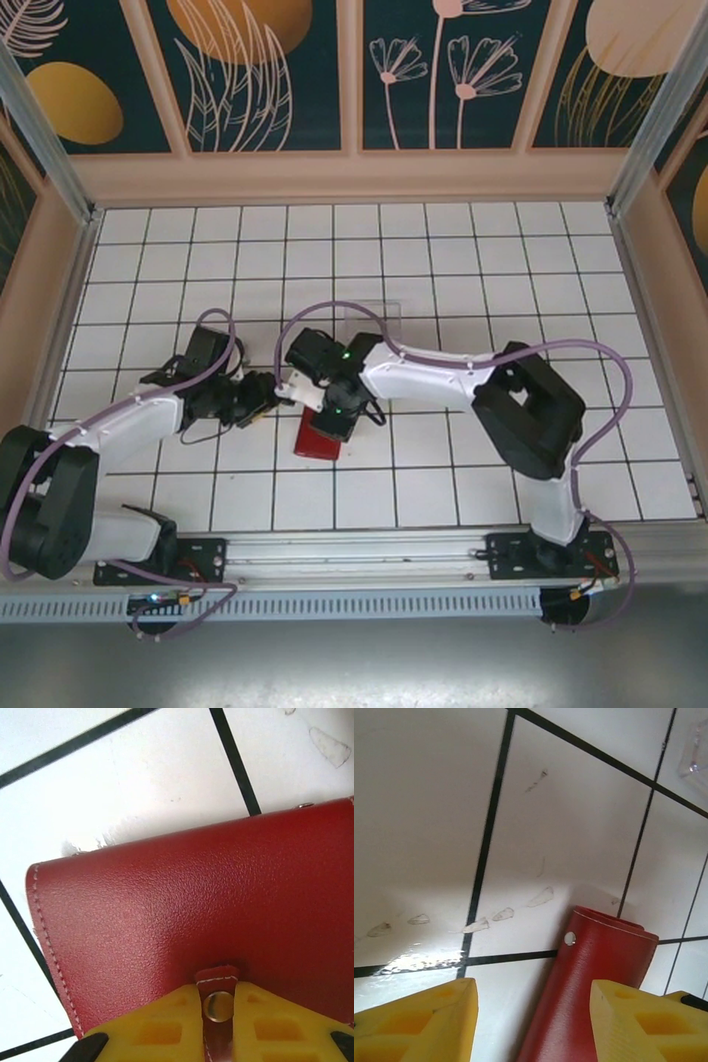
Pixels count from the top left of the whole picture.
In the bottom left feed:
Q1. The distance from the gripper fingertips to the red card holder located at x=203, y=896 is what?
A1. 34 millimeters.

